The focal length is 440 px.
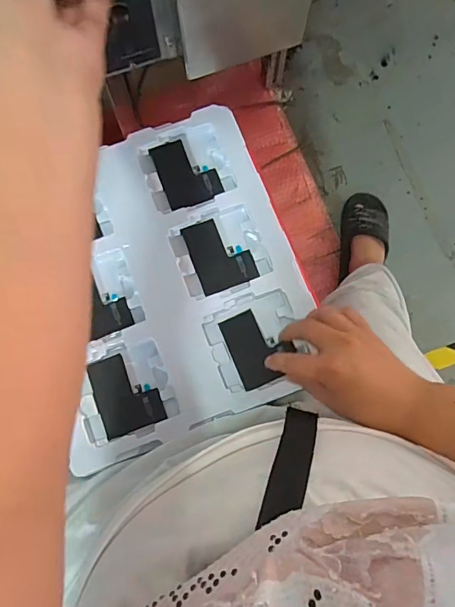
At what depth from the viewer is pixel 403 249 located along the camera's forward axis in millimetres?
1069

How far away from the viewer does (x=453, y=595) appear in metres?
0.15

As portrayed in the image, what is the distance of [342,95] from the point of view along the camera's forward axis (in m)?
1.10

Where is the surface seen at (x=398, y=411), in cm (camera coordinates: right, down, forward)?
(12.9, 8.1, 33.6)

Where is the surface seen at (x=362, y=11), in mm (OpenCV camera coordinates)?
(347, -751, 1144)

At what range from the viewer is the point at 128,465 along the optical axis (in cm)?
41.3

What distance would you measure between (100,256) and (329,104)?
86.8 cm

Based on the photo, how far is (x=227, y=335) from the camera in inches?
17.65

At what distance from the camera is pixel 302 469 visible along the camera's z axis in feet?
0.94

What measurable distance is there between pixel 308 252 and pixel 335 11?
65.5 centimetres

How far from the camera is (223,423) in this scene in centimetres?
42.3

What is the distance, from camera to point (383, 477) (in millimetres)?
288

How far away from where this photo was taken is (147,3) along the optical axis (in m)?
0.38

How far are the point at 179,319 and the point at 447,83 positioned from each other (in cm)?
103.7

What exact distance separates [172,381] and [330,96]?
0.95 m

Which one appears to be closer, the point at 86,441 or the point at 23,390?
the point at 23,390

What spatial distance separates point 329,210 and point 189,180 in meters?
0.63

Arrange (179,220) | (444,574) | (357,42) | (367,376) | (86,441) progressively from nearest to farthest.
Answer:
(444,574)
(367,376)
(86,441)
(179,220)
(357,42)

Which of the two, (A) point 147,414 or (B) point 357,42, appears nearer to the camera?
(A) point 147,414

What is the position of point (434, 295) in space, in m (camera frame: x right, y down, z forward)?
(0.480, -0.019, 1.034)

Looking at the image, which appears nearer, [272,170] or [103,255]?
[103,255]

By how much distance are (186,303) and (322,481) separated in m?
0.23

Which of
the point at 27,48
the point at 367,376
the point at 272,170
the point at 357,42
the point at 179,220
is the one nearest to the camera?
the point at 27,48
